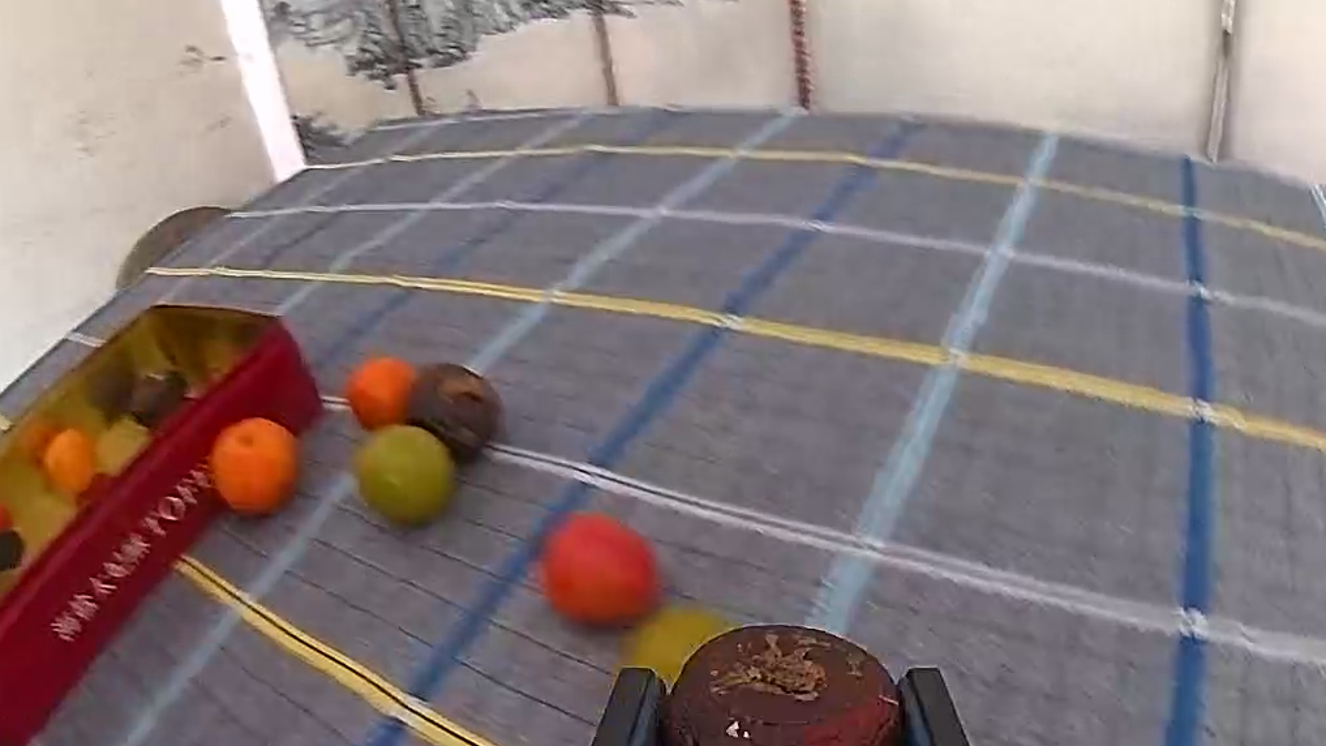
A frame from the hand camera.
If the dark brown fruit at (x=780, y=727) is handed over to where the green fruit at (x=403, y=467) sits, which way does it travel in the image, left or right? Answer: left
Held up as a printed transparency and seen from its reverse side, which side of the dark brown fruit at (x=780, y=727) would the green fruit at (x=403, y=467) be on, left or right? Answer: right
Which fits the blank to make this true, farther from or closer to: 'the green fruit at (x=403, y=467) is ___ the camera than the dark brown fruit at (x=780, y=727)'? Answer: farther from
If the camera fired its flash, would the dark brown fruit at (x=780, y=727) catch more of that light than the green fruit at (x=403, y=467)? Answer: yes
